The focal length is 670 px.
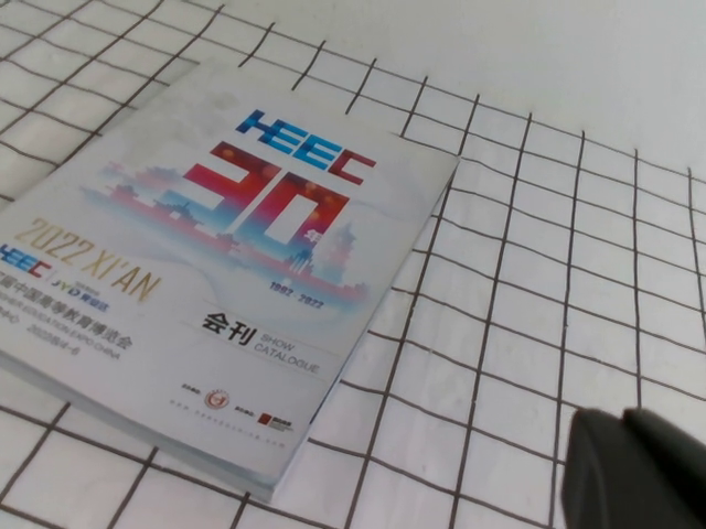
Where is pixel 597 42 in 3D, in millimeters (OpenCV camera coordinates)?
(201, -193, 550)

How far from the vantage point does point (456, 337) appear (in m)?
0.402

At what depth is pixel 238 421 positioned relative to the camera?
0.326 meters

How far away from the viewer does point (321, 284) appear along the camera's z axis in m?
0.400

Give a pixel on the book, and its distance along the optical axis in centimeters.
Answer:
[211, 255], 39.7 centimeters

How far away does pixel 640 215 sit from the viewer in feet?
1.732

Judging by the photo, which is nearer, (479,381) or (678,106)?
(479,381)

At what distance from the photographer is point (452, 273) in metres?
0.439

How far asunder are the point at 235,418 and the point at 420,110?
0.336 m

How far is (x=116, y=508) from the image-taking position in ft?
0.969

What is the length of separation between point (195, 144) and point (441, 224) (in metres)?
0.179

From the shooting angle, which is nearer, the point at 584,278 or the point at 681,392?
the point at 681,392

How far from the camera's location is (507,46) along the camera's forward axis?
1.876 ft

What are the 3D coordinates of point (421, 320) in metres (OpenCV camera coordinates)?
(0.043, 0.025, 0.405)

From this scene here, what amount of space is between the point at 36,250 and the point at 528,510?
0.294 meters

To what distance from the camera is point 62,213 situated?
1.291ft

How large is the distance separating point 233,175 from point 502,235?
0.192 metres

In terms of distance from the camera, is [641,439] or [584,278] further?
[584,278]
